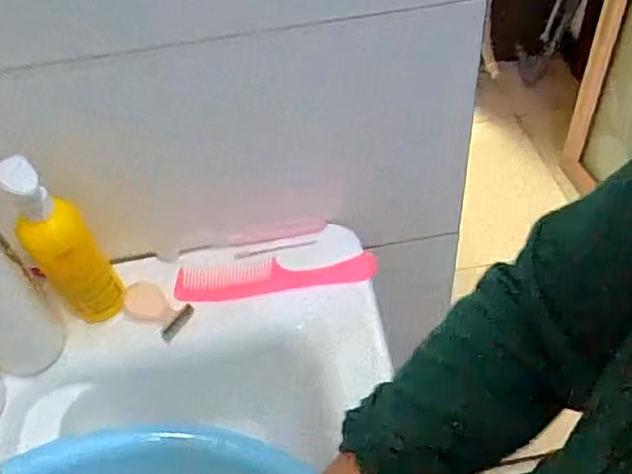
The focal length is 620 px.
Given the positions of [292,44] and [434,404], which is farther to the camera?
[292,44]

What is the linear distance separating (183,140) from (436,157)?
272mm

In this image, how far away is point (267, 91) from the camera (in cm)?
57.4

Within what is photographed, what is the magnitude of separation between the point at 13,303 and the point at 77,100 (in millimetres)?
190

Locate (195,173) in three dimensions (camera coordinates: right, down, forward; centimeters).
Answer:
(-12.4, -6.6, 64.0)

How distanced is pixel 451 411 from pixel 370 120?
13.55 inches

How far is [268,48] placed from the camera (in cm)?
52.8

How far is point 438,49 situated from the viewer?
1.836ft

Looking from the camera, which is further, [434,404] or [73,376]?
[73,376]

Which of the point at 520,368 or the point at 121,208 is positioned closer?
the point at 520,368

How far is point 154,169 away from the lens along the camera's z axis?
2.058ft

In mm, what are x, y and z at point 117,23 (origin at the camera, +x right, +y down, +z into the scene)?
(-162, -175, 510)

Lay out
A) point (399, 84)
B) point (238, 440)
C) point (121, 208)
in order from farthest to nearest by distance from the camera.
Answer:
point (121, 208), point (399, 84), point (238, 440)

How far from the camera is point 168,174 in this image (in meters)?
0.636

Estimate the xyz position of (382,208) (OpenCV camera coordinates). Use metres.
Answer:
(0.077, -0.032, 0.711)

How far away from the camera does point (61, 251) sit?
53.9 centimetres

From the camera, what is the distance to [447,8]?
52.2 cm

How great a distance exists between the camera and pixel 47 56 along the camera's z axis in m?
0.517

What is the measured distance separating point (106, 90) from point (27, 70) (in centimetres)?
6.3

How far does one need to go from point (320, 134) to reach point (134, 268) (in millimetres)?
254

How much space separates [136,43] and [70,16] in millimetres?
53

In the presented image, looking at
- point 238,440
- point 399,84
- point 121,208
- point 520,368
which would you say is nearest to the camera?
point 520,368

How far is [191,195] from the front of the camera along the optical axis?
0.655m
